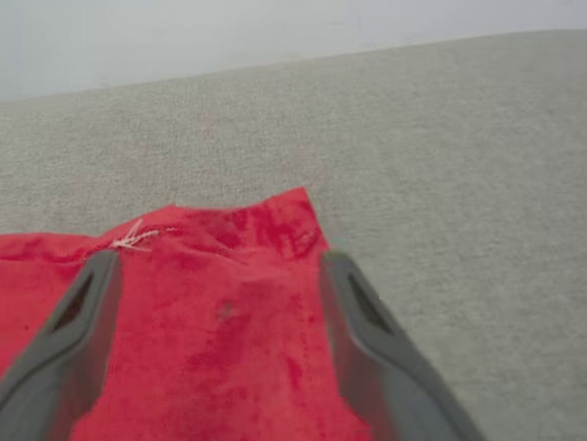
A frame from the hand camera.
nearer the camera? point (198, 226) or point (262, 92)
Options: point (198, 226) | point (262, 92)
=> point (198, 226)
Work out which of point (575, 338) and point (348, 154) is closer to the camera.
Options: point (575, 338) | point (348, 154)
=> point (575, 338)
Is point (78, 369) less than 200 millimetres away from where the picture was taken?
Options: Yes | No
=> Yes
How far back from the lens is point (448, 219)?
Options: 103 millimetres | 209 millimetres
=> 209 millimetres
Along the viewing direction, how far away is point (327, 136)?
Options: 262 millimetres | 457 millimetres | 86 millimetres | 150 millimetres
=> 262 millimetres
I'm wondering how far point (448, 219) is from point (198, 226).
Options: 100 millimetres | 212 millimetres
=> 100 millimetres
